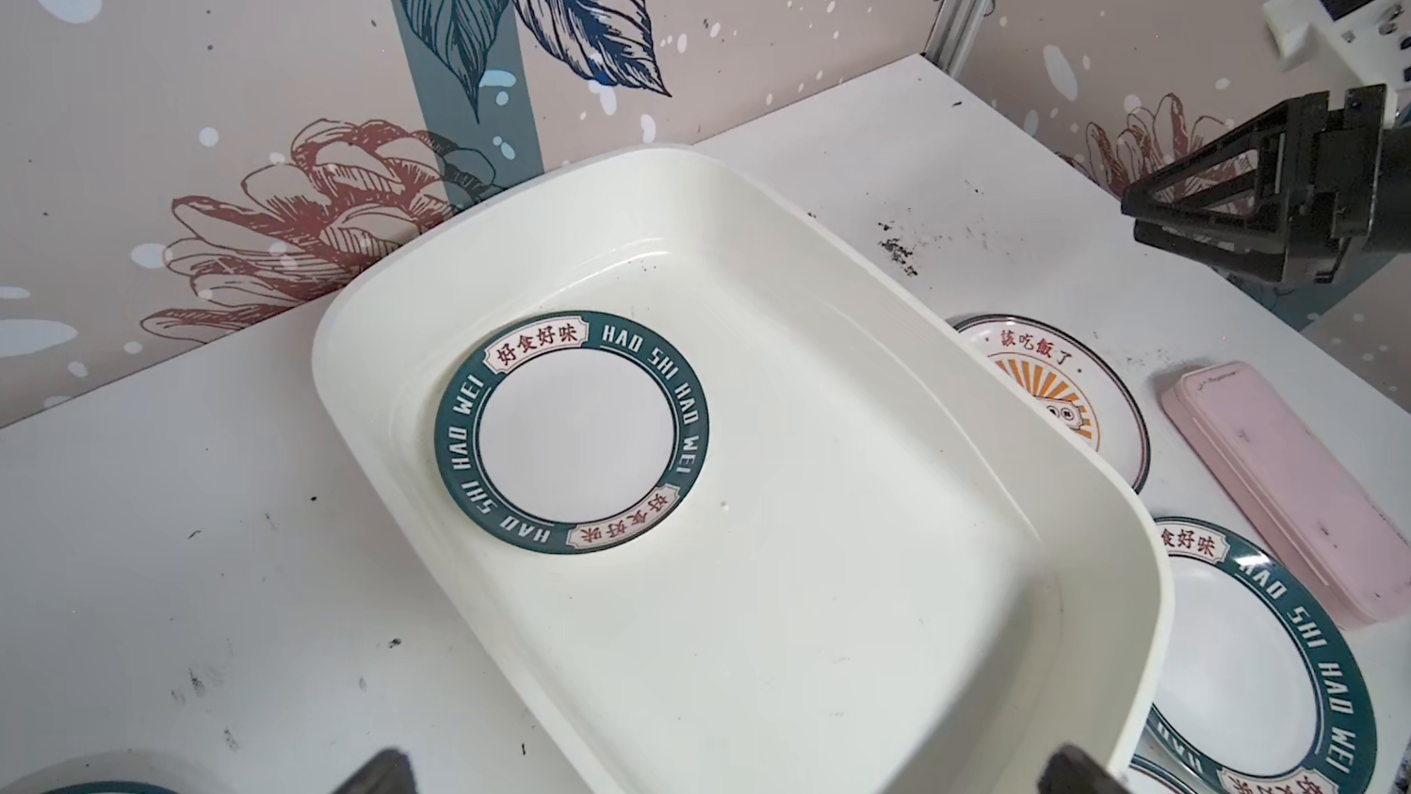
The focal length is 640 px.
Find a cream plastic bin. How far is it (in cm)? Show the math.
Pixel: (814, 675)
Edge pixels: (547, 730), (990, 367)
Span in pixels = √((990 - 547)² + (730 - 367)²) = 573 px
True span ≈ 32.9 cm
Depth = focal length × true span / span in pixels = 640 × 32.9 / 573 = 36.7 cm
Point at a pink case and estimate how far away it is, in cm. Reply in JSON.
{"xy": [1335, 538], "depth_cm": 46.3}
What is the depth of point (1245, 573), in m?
0.46
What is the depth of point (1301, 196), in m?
0.30
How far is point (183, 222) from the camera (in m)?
0.41
